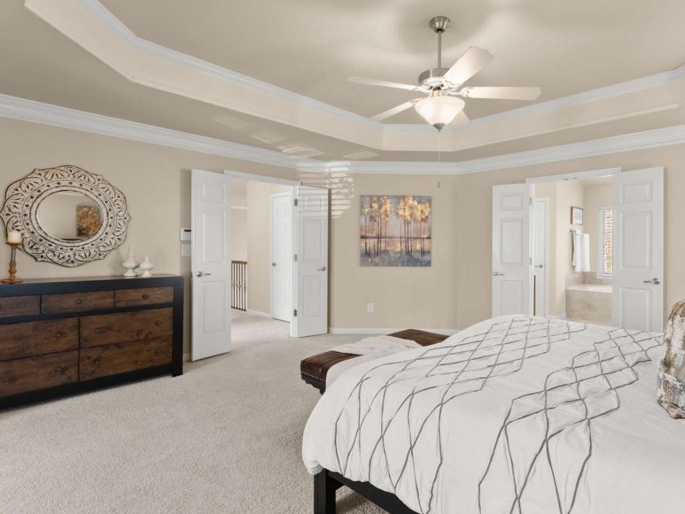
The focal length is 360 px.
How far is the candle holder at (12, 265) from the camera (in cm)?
267.0
